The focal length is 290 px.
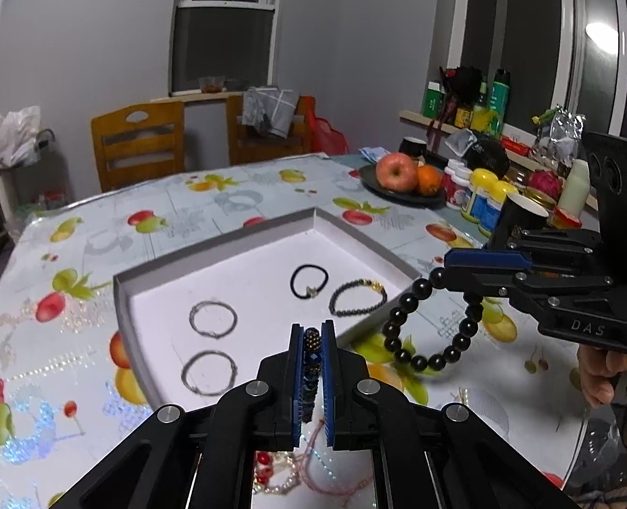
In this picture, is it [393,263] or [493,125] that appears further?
[493,125]

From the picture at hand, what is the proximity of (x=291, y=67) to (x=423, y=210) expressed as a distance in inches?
46.62

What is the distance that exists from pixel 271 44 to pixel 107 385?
1.56 meters

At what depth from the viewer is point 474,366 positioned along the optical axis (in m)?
0.25

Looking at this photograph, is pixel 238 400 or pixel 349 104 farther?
pixel 349 104

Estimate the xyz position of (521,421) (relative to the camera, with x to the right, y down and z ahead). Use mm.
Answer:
(204, 162, 188)

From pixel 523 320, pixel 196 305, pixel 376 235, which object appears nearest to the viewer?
pixel 196 305

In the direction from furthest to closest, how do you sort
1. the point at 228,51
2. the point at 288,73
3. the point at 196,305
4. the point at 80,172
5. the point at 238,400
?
the point at 288,73, the point at 228,51, the point at 80,172, the point at 196,305, the point at 238,400

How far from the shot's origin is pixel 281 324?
28.1 cm

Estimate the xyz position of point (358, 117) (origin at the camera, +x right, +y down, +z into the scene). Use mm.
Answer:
(231, -708, 1343)

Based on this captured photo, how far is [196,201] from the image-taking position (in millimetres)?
494

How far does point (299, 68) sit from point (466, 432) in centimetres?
160.6

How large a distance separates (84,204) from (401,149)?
865 millimetres

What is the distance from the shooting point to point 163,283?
0.30 metres

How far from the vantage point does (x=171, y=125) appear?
103.6 centimetres

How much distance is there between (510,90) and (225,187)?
1053mm

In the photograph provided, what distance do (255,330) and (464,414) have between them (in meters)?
0.23

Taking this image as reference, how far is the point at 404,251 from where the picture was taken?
0.42 metres

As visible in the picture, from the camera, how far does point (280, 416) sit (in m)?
0.07

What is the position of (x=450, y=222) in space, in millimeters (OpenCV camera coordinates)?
(275, -66, 528)

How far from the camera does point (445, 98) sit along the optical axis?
940 mm

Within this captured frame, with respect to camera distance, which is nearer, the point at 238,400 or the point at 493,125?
the point at 238,400

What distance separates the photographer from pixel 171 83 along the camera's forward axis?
3.374ft
